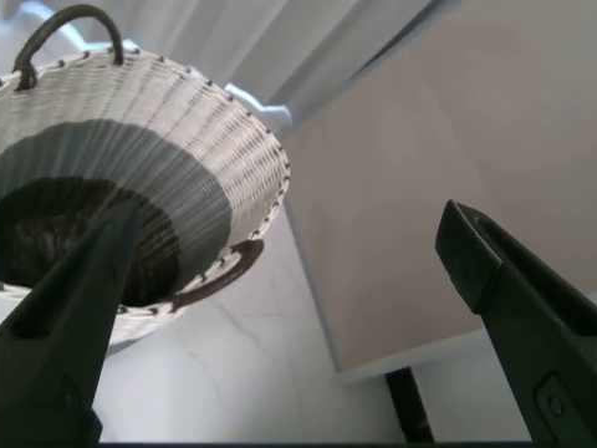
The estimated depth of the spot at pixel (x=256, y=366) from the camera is 95.4 cm.
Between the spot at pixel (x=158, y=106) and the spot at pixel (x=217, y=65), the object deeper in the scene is the spot at pixel (x=217, y=65).
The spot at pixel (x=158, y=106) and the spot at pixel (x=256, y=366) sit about 63.3 cm from each other.
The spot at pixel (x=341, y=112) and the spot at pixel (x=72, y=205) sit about 82.2 cm from each other.
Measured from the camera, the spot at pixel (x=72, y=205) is 70.9 cm away.
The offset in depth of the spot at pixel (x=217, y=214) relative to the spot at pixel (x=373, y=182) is -39.2 cm.
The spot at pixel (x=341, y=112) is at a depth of 124.4 cm.
